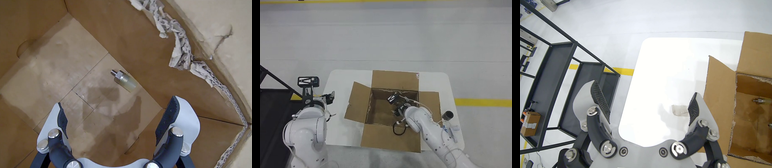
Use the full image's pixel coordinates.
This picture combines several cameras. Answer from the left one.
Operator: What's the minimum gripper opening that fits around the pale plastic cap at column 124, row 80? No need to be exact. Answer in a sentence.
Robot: A gripper closing on the pale plastic cap at column 124, row 80 needs an opening of about 0.03 meters.
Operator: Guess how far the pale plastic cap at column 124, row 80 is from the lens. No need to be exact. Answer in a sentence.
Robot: From where the picture was taken, the pale plastic cap at column 124, row 80 is about 0.21 meters away.
